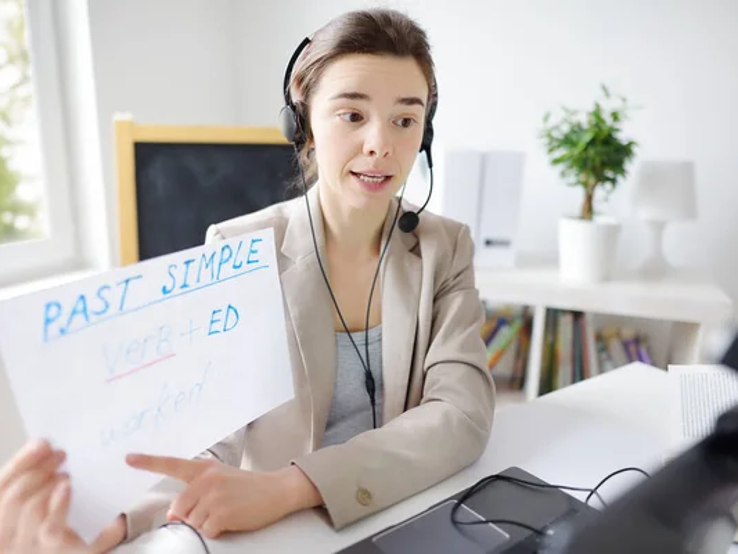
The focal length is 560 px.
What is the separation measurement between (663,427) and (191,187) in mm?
1166

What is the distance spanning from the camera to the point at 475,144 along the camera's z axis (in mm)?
1877

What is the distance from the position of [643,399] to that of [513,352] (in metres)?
0.73

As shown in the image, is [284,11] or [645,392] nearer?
[645,392]

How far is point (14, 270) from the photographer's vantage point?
151cm

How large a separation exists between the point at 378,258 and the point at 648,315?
2.65ft

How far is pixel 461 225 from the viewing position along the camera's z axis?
1022 mm

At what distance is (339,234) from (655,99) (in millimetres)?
1227

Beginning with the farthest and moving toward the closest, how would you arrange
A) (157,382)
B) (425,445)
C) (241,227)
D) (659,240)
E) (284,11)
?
1. (284,11)
2. (659,240)
3. (241,227)
4. (425,445)
5. (157,382)

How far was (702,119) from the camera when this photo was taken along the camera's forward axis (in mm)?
1611

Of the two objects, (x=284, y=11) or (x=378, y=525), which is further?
(x=284, y=11)

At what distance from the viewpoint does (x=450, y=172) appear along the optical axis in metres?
1.56

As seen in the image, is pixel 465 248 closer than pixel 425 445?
No

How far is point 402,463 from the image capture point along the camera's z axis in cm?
69

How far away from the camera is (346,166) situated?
850 millimetres

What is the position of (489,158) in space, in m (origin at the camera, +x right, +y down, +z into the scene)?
(0.34, -0.33, 1.56)

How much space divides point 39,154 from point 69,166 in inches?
3.4

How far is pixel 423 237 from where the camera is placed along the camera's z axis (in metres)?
0.97

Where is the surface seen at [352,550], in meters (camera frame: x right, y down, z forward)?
(-0.02, 0.28, 0.57)

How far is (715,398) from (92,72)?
164 cm

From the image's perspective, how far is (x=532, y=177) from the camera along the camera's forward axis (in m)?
1.83

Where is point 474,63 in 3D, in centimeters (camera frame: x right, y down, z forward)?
(34, -70, 183)

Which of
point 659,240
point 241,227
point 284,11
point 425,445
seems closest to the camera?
point 425,445
